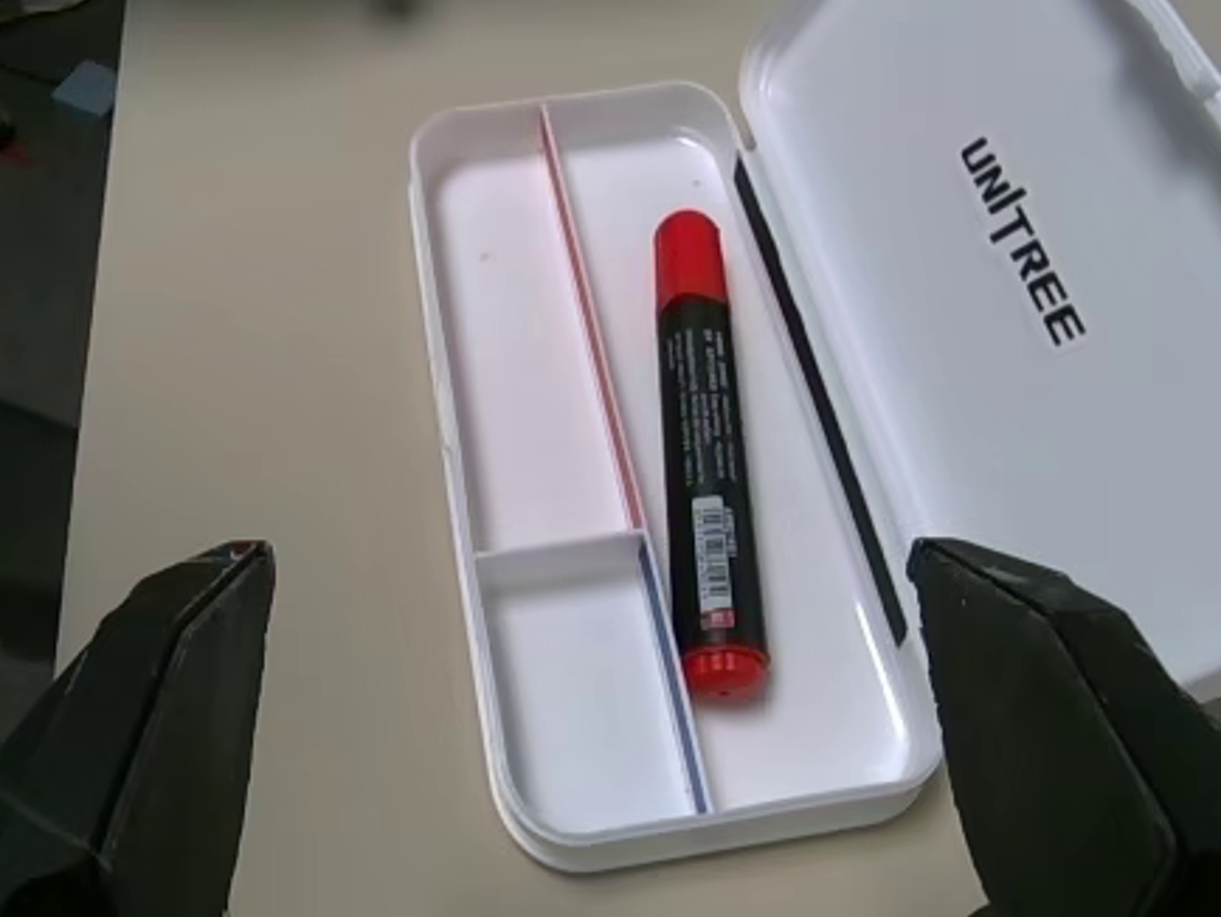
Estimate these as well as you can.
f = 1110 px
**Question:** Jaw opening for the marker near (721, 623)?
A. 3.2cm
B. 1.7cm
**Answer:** B.

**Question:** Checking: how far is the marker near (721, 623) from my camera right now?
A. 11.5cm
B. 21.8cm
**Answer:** B.

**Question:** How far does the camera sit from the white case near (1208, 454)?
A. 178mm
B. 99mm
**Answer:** A.

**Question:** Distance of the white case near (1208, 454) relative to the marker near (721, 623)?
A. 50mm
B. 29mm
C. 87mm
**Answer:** C.

